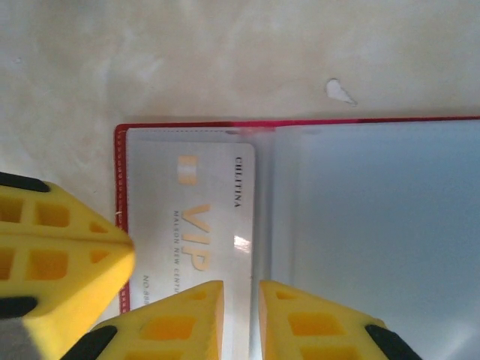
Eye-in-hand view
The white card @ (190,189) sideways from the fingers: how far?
1.9 cm to the left.
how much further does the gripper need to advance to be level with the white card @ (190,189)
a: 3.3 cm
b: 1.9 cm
a
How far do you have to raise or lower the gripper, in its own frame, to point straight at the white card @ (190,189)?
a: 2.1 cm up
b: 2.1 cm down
a
